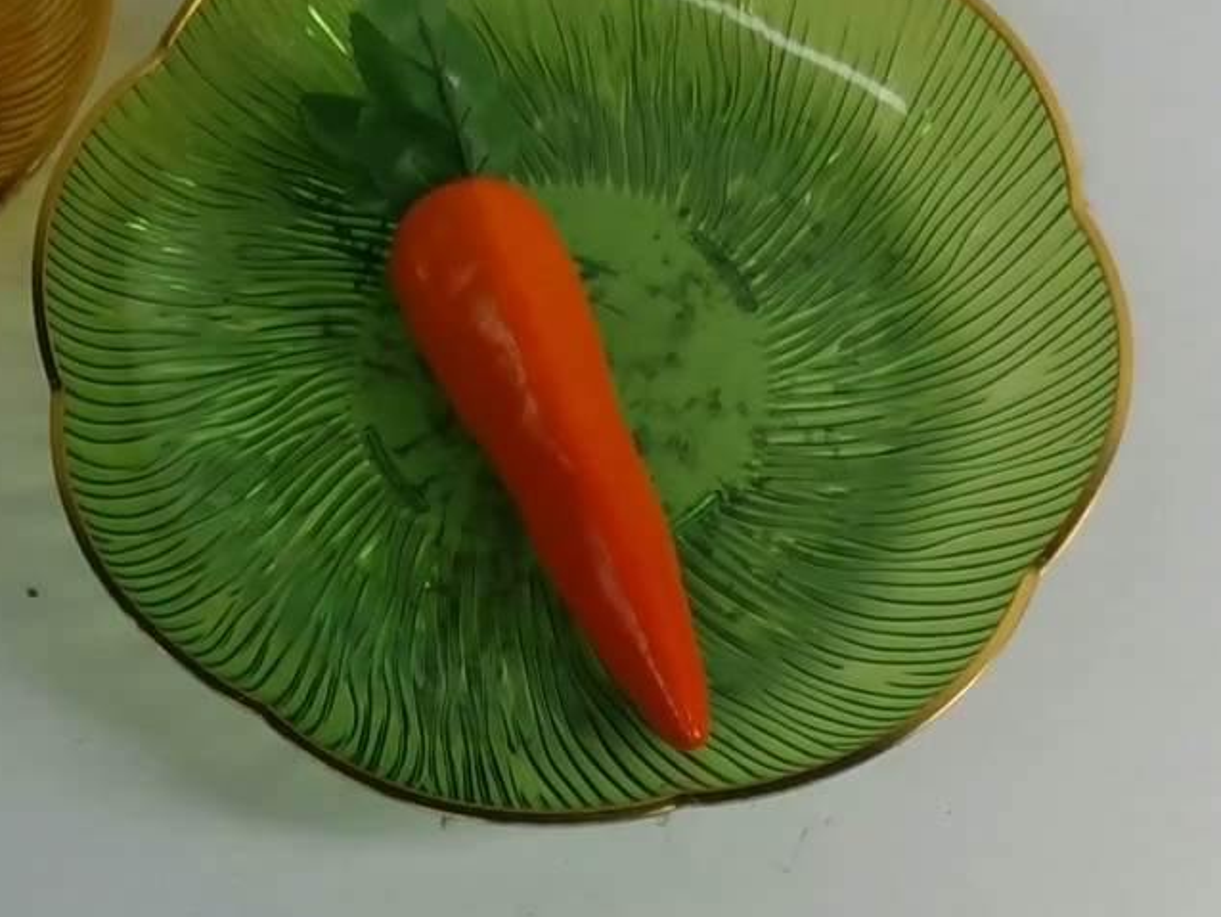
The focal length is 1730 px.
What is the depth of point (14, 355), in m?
0.421
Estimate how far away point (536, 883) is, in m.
0.394
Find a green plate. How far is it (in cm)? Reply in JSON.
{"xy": [797, 159], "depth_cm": 41.8}
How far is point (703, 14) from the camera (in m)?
0.420
